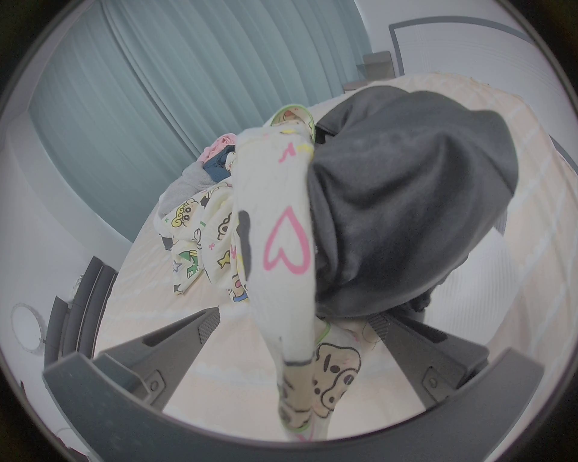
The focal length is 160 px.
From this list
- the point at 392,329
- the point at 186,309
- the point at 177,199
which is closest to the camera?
the point at 392,329

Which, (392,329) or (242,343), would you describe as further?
(242,343)

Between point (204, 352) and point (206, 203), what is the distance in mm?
196

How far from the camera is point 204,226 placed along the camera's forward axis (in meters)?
0.172

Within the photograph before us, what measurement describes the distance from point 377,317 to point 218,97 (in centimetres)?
143.9

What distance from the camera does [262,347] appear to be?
0.448 ft

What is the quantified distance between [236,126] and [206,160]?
993mm

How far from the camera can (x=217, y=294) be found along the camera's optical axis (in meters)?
0.202

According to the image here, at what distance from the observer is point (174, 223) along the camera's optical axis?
20.7 cm

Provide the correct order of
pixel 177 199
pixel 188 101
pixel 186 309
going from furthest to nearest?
pixel 188 101 → pixel 177 199 → pixel 186 309

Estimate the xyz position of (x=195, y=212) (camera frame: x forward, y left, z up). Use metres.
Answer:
(0.212, 0.141, 0.028)

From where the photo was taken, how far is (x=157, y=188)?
4.145 feet

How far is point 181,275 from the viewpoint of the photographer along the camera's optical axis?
0.258m

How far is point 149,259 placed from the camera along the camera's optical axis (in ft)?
1.253

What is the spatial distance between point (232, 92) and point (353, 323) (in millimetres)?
1427

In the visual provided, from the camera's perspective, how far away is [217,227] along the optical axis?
167mm

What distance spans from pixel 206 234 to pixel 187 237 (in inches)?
2.69

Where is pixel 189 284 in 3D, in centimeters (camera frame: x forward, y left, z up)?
(23.4, 17.2, -9.1)

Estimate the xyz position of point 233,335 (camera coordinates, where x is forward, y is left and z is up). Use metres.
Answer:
(0.155, 0.064, -0.122)

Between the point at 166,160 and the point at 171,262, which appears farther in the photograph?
the point at 166,160

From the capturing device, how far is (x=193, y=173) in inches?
12.08

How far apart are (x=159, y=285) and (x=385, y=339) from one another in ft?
1.326
